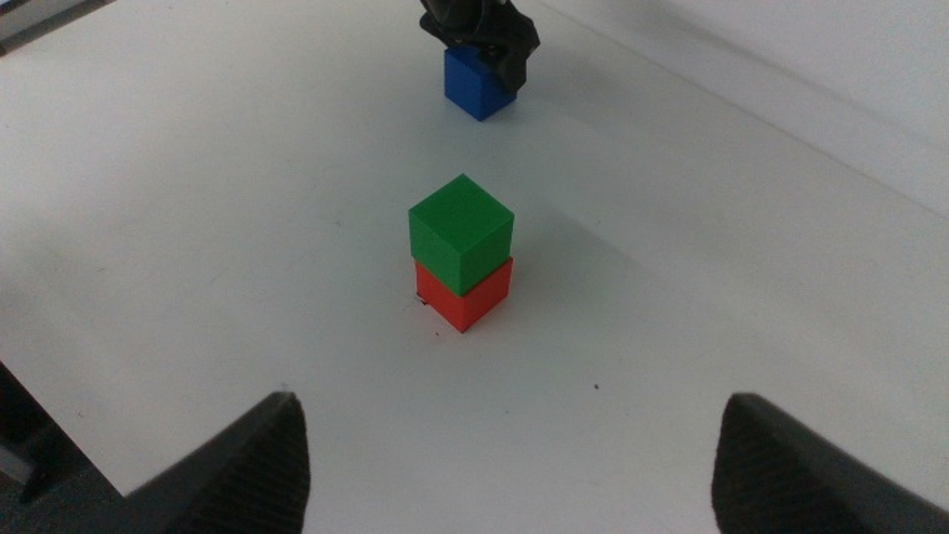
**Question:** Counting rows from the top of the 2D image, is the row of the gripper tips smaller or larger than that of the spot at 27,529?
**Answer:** Smaller.

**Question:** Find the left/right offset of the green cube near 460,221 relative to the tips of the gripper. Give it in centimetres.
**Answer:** Left: 1.7 centimetres.

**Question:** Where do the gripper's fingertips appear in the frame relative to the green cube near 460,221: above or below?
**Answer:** Below.

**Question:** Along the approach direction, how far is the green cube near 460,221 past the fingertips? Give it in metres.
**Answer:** 0.314 metres.

